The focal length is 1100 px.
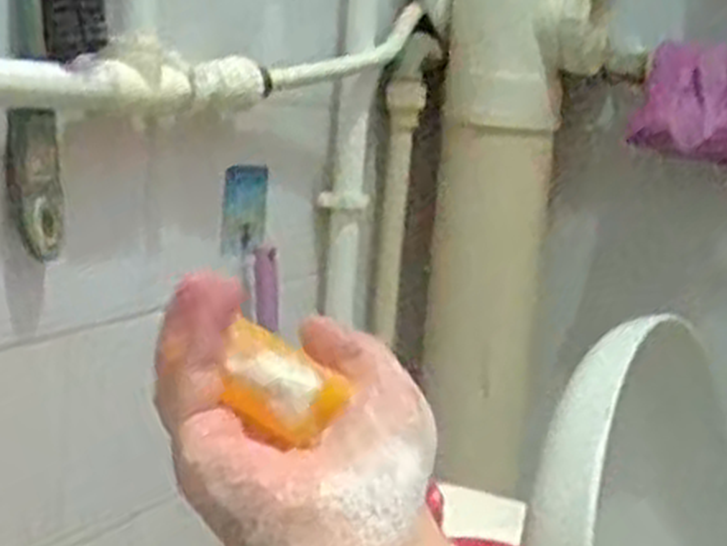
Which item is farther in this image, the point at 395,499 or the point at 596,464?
the point at 596,464

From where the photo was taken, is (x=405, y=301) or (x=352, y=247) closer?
(x=352, y=247)

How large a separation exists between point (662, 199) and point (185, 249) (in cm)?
53.2

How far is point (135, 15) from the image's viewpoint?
2.246 feet

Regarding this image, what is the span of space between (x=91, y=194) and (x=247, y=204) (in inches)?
7.25

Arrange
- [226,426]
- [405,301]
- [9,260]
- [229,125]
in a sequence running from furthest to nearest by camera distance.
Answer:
[405,301], [229,125], [9,260], [226,426]

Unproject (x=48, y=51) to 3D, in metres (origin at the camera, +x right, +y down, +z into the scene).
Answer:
(-0.177, -0.125, 0.630)

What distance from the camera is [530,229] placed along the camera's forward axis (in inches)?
41.93

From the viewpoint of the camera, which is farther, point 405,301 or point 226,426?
point 405,301

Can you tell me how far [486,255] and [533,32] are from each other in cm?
22.1

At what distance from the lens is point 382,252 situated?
1.102m

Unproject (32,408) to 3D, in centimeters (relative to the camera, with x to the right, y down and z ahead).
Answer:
(-20.7, 8.5, 70.4)

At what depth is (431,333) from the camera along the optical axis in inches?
43.86

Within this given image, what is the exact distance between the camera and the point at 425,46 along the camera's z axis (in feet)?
3.454

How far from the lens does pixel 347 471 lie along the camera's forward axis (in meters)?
0.344

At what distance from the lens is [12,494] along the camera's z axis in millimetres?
697

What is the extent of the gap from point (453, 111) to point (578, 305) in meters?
0.293

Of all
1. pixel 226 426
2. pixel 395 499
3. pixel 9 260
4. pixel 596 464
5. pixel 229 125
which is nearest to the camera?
pixel 395 499

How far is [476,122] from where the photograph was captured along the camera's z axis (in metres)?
1.062

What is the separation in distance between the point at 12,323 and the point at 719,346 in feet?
2.789

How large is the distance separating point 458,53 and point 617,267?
301mm

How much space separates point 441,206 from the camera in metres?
1.089

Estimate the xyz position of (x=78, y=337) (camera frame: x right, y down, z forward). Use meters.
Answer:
(-0.184, 0.042, 0.723)
